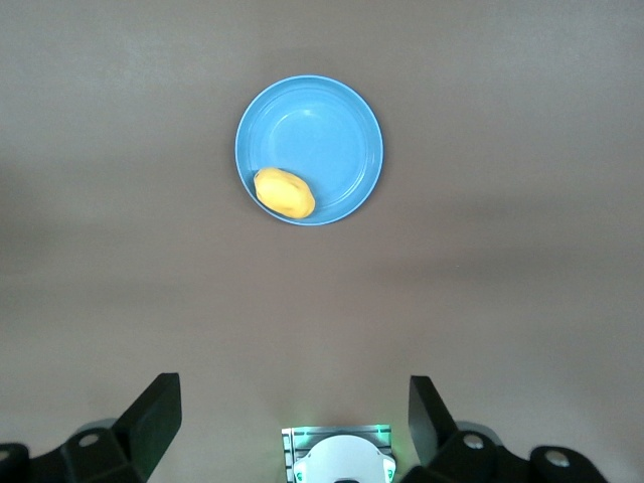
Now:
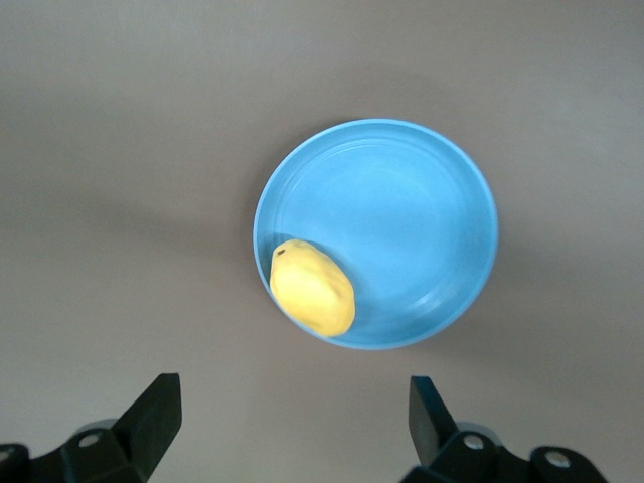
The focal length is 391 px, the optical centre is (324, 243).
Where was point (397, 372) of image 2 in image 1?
[359, 238]
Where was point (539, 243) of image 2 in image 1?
[412, 123]
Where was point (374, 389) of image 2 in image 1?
[349, 254]
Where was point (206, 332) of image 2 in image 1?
[232, 250]
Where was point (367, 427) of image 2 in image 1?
[354, 282]
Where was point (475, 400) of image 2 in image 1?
[416, 241]
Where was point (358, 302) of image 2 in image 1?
[317, 197]
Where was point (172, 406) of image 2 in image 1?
on the gripper
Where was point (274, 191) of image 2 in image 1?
[242, 143]
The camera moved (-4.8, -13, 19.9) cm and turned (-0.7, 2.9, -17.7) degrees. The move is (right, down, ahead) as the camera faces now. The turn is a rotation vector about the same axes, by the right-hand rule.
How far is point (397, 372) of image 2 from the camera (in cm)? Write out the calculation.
Match in image 1: (359, 238)
Lens distortion: small
Without the rotation = (359, 238) rotated by (0.7, -2.9, 17.7) degrees = (340, 241)
Shift in y = 241 - 372 = -131 px
Pixels from centre = 241 - 243 = -2 px
Depth = (focal length * move down - pixels from centre * move ahead) / shift = (391 * (-13) - (-2) * 19.9) / (-131) = (-5083 - (-39.8)) / (-131) = -5043.2 / (-131) = 38.5 cm
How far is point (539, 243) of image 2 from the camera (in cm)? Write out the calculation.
Match in image 1: (412, 123)
Lens distortion: small
Without the rotation = (412, 123) rotated by (0.7, -2.9, 17.7) degrees = (425, 149)
Shift in x = 425 - 539 = -114 px
Pixels from centre = 425 - 324 = 101 px
Depth = (focal length * move right - pixels from centre * move ahead) / shift = (391 * (-4.8) - 101 * 19.9) / (-114) = (-1876.8 - 2009.9) / (-114) = -3886.7 / (-114) = 34.1 cm
